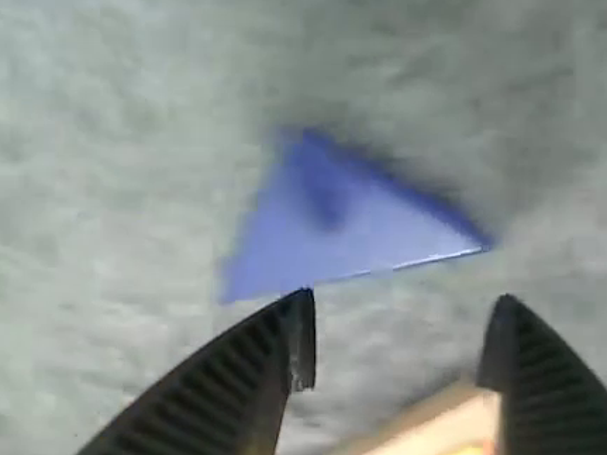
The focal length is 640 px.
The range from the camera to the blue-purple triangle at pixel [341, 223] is 14.9 cm.
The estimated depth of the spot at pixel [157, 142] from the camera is 15.9 cm.
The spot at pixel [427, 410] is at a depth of 15.9 cm.
